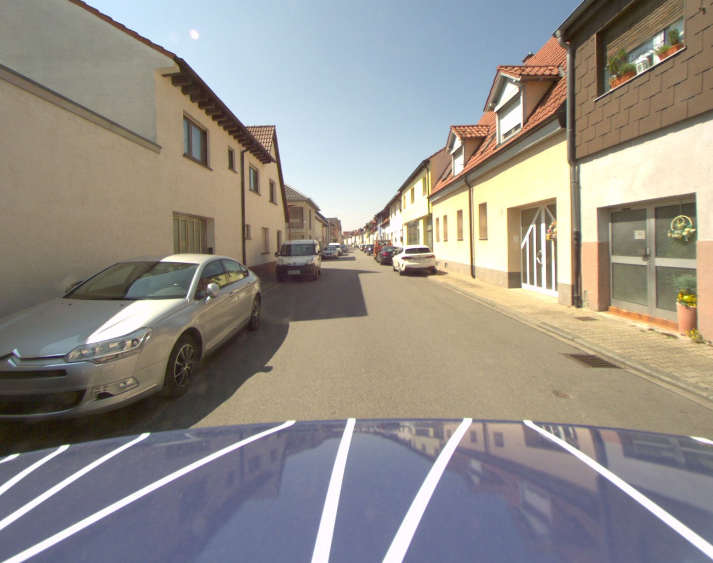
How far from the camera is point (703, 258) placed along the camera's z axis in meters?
4.73

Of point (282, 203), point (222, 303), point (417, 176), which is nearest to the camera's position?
point (222, 303)

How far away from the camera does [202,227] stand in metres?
10.9

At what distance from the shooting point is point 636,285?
678 cm

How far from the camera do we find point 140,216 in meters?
7.24

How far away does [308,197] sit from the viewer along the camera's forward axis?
32233 millimetres

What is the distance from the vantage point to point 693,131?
4.65 m

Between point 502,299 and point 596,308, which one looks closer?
point 596,308

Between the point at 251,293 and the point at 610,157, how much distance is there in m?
7.07

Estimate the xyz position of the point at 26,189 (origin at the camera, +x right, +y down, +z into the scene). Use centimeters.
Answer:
(-465, -130, 467)

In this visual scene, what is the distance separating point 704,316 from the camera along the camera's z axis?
480cm

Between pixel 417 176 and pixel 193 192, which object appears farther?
pixel 417 176

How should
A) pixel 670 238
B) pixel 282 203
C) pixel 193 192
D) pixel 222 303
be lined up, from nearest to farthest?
pixel 222 303
pixel 670 238
pixel 193 192
pixel 282 203

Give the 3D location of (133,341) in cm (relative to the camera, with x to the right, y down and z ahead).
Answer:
(-209, 55, 325)

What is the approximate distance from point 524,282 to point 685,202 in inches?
230

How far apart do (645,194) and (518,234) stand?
494cm

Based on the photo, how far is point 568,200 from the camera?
7358 mm

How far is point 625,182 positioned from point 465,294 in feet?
19.0

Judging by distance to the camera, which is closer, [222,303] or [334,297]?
[222,303]

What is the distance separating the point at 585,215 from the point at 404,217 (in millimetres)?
25188

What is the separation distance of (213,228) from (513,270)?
31.5 ft

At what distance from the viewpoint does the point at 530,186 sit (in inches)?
349

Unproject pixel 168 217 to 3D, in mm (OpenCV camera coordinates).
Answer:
(-4693, -1617, 8366)
